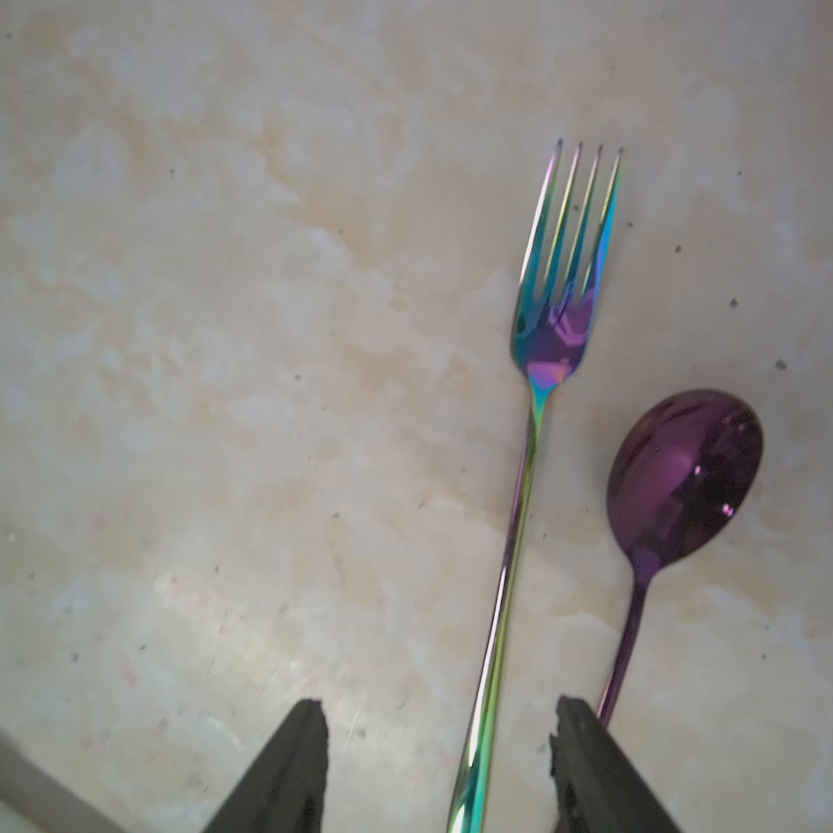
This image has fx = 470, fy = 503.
in gripper frame, up/down to the rainbow fork at x=540, y=405?
(A) up by 2.7 cm
(B) down by 2.7 cm
Answer:
(A) up by 2.7 cm
in gripper frame, up/down to the purple spoon at x=682, y=476?
Answer:
Up by 1.8 cm
L/R offset to the purple spoon at x=682, y=476 from the tips?
(A) right by 6.4 cm
(B) left by 6.4 cm
Answer:
(A) right by 6.4 cm
What's the along-axis gap between the gripper tips and the purple spoon at x=682, y=476?
(A) 4.9 cm
(B) 2.3 cm
Answer:
(A) 4.9 cm
How much does the wrist need to advance for the fingertips to be even with the rainbow fork at x=540, y=405?
(A) 3.2 cm
(B) 2.1 cm
(C) 7.2 cm
(D) 4.8 cm
Answer:
(C) 7.2 cm
Camera view: the rainbow fork at x=540, y=405 left or right of the gripper?
(A) right
(B) left
Answer:
(A) right
